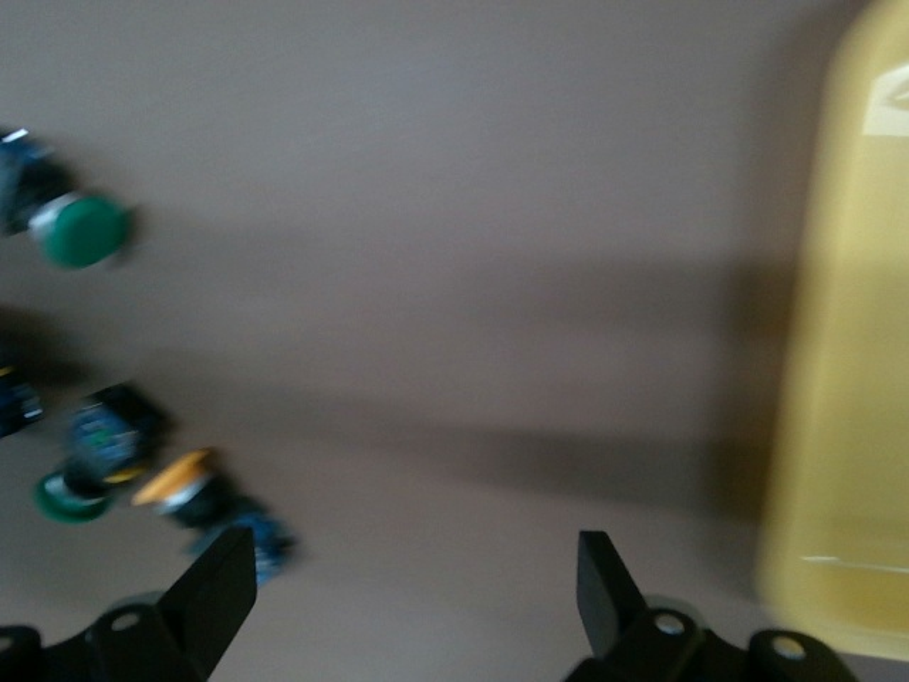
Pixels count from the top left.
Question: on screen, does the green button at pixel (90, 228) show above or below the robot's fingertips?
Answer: above

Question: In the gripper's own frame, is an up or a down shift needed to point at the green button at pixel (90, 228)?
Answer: up

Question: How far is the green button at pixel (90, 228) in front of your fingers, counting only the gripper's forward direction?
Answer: approx. 11.5 cm

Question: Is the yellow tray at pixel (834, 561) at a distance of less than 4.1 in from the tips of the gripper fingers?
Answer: no

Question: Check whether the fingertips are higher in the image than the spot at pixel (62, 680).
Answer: yes

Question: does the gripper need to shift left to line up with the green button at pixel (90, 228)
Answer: yes

